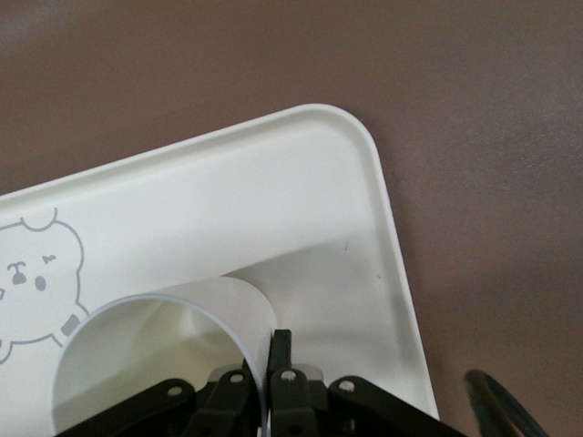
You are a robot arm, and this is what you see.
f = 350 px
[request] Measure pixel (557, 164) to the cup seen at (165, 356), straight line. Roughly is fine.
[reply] About 22 cm, straight-line.
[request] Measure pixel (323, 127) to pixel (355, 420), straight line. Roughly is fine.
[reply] About 14 cm, straight-line.
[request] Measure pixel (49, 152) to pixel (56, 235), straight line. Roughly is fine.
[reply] About 5 cm, straight-line.
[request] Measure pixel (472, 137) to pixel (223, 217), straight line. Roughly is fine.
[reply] About 14 cm, straight-line.
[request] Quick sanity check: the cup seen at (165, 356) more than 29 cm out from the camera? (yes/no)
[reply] No.
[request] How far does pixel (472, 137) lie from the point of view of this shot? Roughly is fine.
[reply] I'd say 18 cm.
